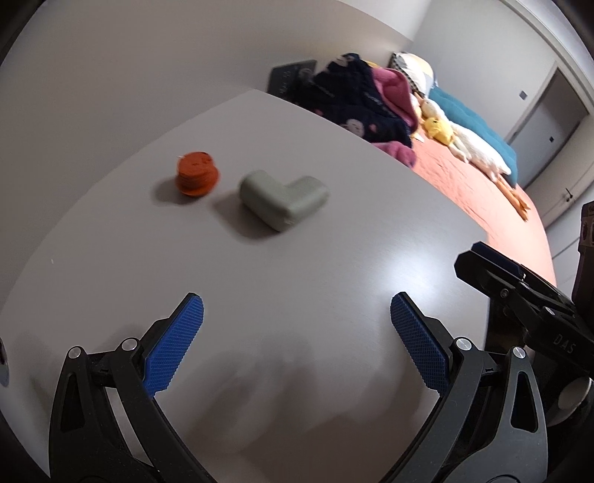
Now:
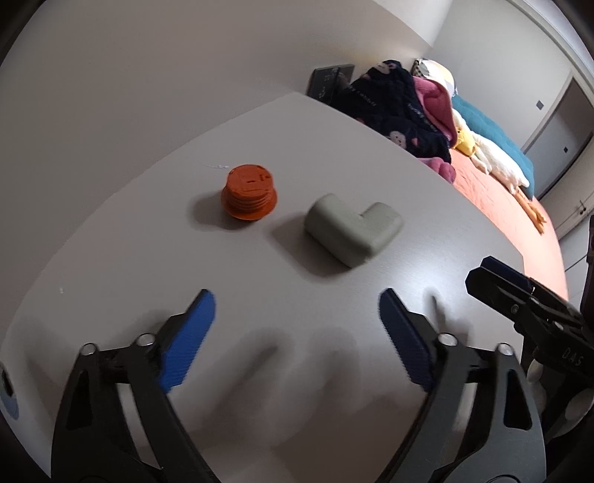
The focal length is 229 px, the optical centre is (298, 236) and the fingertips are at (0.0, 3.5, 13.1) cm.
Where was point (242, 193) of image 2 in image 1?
[187, 173]
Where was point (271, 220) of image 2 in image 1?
[215, 195]
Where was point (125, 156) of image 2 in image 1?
[103, 152]
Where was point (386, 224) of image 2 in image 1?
[308, 192]
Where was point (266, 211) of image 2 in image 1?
[209, 187]
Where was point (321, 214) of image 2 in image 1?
[248, 185]
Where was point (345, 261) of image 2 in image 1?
[273, 226]
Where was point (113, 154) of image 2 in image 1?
[93, 151]
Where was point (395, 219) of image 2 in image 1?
[319, 189]
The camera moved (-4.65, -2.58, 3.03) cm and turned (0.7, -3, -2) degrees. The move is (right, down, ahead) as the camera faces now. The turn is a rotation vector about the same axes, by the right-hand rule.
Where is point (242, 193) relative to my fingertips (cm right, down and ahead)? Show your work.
Match in image 1: (187, 173)
Lens distortion: too large to triangulate
Depth by eye: about 15.3 cm
Right of the camera: about -3.9 cm
Down from the camera: about -3.0 cm
Offset = (right, down, depth) - fingertips = (-3.9, -3.0, 15.3) - (0.0, 3.5, 13.1) = (-3.9, -6.5, 2.2) cm
Between the fingers? no
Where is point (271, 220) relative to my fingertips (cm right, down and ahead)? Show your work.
Match in image 1: (215, 195)
Lens distortion: too large to triangulate
Depth by eye: about 18.5 cm
Right of the camera = (x - centre x) * depth / focal length = (271 - 298) * 18.5 / 229 = -2.2 cm
Down from the camera = (y - centre y) * depth / focal length = (220 - 236) * 18.5 / 229 = -1.3 cm
Offset = (right, down, depth) - fingertips = (-2.2, -1.3, 18.5) - (0.0, 3.5, 13.1) = (-2.2, -4.8, 5.4) cm
Between the fingers? no
